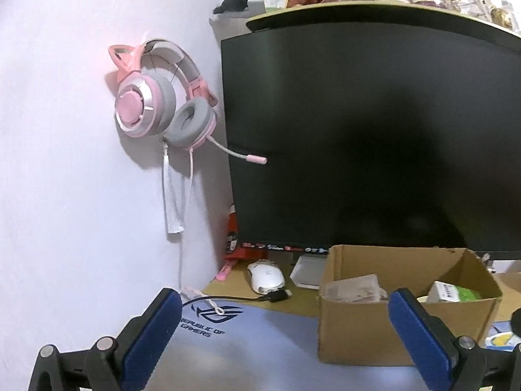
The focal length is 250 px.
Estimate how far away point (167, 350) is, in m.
0.292
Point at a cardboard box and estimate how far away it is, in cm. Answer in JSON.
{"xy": [356, 334], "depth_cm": 24.6}
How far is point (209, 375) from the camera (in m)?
0.256
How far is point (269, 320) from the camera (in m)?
0.372
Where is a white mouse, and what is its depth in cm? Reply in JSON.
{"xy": [268, 278], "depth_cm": 45.6}
